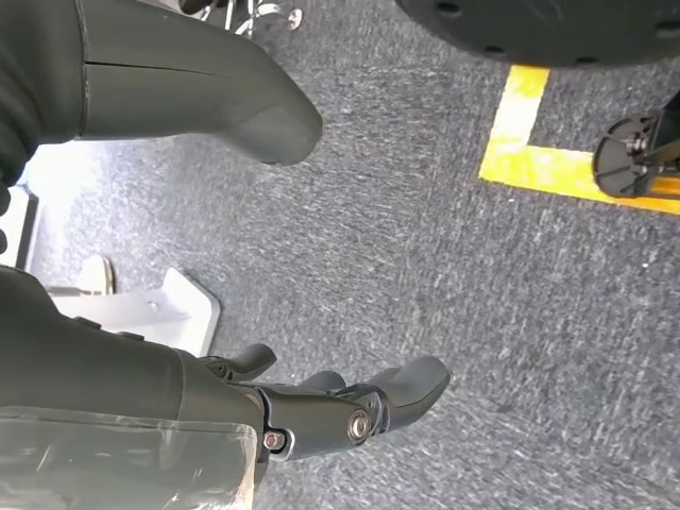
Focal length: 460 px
Can you see whether point [394, 121] or point [534, 483] is farther from the camera?
point [394, 121]
What's the straight distance from point [534, 483] over to point [410, 309]?
12.1 inches
How far does point [368, 277] lie from the point of view of this shot?
33.5 inches
